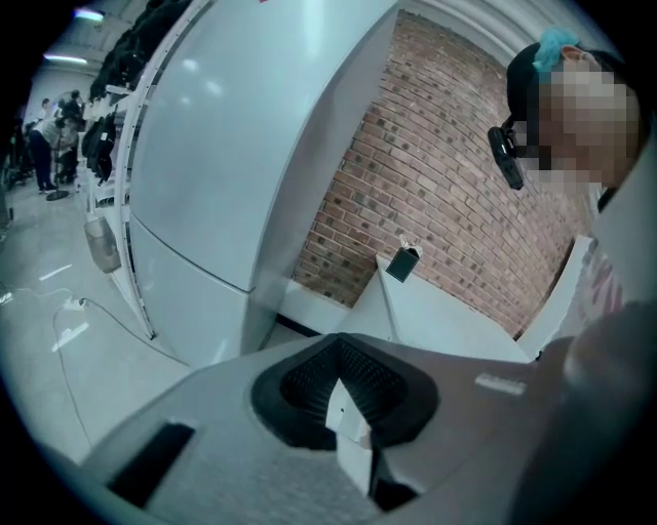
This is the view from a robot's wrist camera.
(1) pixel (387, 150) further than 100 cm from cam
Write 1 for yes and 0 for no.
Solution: 0
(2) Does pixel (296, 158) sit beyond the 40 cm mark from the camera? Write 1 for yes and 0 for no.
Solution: 0
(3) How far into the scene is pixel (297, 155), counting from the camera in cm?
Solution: 21.0
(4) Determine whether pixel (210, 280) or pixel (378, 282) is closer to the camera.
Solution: pixel (210, 280)
